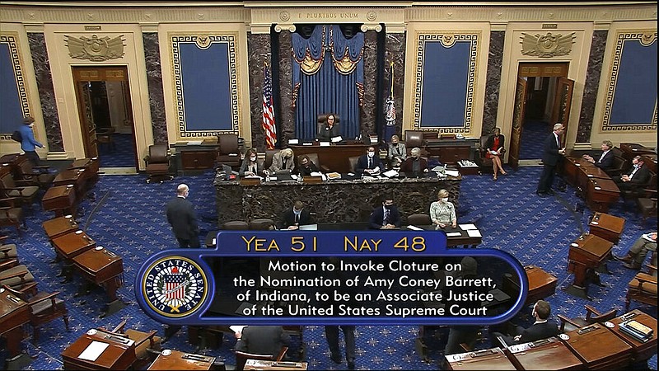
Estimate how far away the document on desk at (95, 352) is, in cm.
649.6
